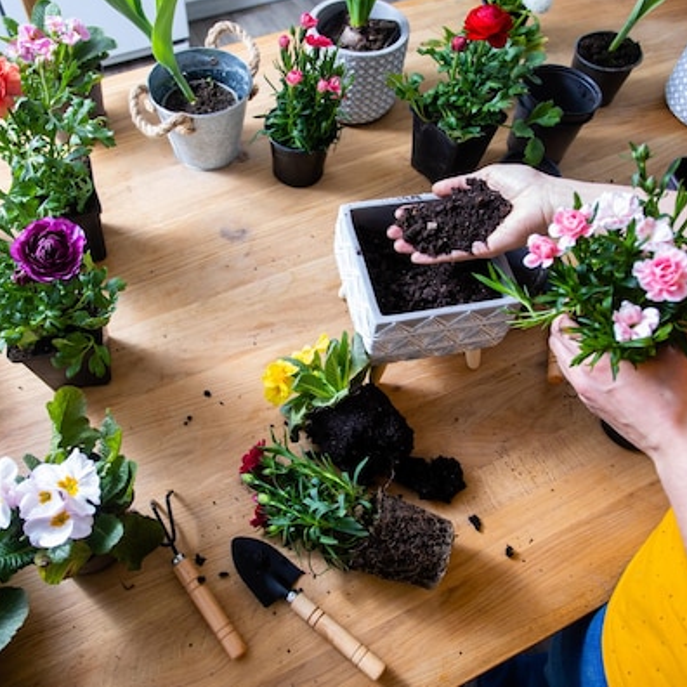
What gripper opening do I need for the garden trowel with wooden handle @ (281, 583)?
[a] 4.8 cm [b] 18.0 cm [c] 35.1 cm [d] 9.3 cm
[a] 4.8 cm
Find the depth of the white rectangular planter @ (418, 323).
[a] 78.3 cm [b] 39.2 cm
[a] 78.3 cm
how far between the garden trowel with wooden handle @ (281, 583) and the white rectangular planter @ (418, 323)
[a] 29.1 cm [b] 16.8 cm
[a] 29.1 cm
Measure the width of the white rectangular planter @ (418, 323) from the image.
[a] 8.2 cm [b] 36.8 cm [c] 78.3 cm [d] 17.3 cm
[d] 17.3 cm
how long is the garden trowel with wooden handle @ (281, 583)
[a] 10.1 cm [b] 5.3 cm [c] 19.3 cm
[c] 19.3 cm
Which is closer to where the photo was taken from, the garden trowel with wooden handle @ (281, 583) or the flowering plant in pot @ (634, 274)?
[a] the flowering plant in pot [b] the garden trowel with wooden handle
[a] the flowering plant in pot
